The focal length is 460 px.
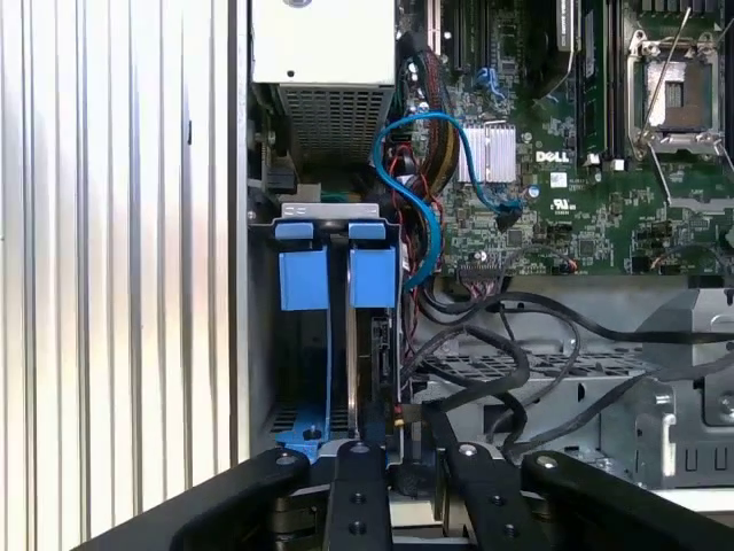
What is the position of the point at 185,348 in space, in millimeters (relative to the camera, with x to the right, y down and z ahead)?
(-140, 52, 351)

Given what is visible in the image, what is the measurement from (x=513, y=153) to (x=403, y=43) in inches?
4.56

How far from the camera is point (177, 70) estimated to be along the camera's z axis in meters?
0.351

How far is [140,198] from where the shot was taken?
348 millimetres

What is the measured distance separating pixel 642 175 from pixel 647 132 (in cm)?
3.3

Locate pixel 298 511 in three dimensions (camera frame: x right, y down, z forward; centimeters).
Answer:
(-1.5, 5.0, 9.8)

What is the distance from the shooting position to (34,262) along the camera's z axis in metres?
0.339

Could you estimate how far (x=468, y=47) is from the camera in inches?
13.59

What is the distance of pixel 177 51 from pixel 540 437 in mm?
378

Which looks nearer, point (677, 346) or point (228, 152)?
point (228, 152)

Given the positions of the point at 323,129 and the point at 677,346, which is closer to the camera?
the point at 323,129

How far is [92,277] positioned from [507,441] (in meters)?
0.316

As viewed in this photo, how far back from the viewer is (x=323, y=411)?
27.3 cm

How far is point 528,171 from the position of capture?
0.350 meters

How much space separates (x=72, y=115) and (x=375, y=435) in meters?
0.331

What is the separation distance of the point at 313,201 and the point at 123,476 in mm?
265

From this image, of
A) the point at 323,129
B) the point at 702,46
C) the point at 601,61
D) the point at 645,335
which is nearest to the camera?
the point at 323,129

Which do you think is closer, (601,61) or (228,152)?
(228,152)

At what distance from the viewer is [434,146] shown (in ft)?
0.929

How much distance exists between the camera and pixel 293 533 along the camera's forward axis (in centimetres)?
9.9

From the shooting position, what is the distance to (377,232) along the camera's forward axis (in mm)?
203

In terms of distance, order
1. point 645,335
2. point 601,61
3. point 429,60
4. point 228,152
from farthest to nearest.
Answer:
point 601,61, point 645,335, point 429,60, point 228,152

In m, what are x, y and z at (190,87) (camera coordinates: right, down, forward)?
(-0.137, -0.151, 0.352)
